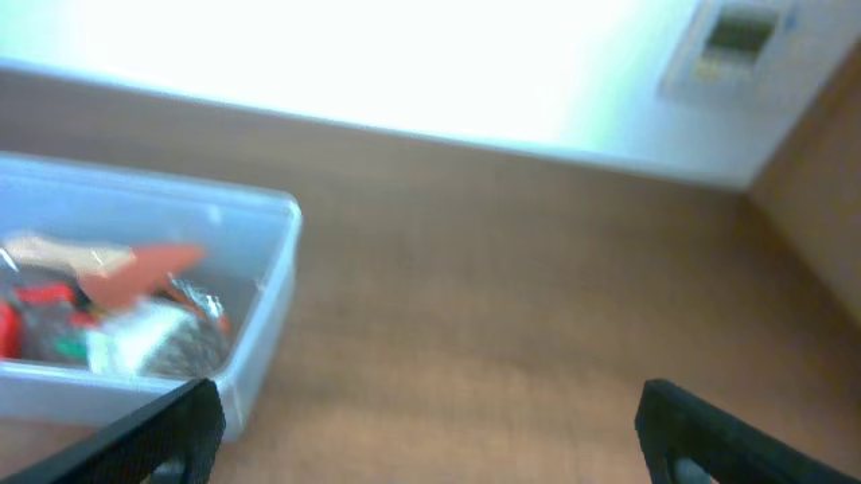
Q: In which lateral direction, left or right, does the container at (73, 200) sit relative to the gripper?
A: left
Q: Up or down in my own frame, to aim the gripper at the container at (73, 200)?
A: down
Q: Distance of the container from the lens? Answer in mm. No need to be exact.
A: roughly 390 millimeters
